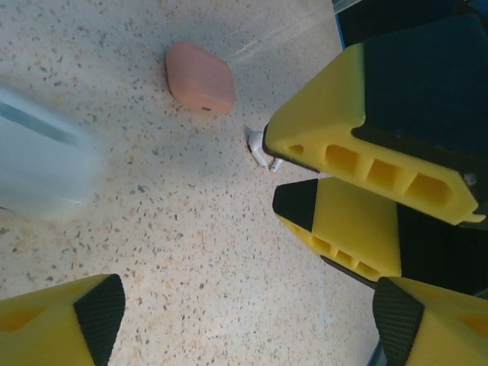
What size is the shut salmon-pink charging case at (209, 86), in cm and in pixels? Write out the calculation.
Physical size ≈ 5.8 cm
Edges: (165, 60), (234, 101)
Size in the image = √((234 - 165)² + (101 - 60)²) = 80 px
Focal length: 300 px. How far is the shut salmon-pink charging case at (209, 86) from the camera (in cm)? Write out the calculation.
Distance = focal length · physical size / size in the image = 300 · 5.8 / 80 = 21.8 cm
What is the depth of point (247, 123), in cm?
27.7
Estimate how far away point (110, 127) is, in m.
0.16
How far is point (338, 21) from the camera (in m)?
0.73
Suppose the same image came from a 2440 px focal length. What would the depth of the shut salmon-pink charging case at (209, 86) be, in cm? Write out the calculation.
Distance = focal length · physical size / size in the image = 2440 · 5.8 / 80 = 176.9 cm
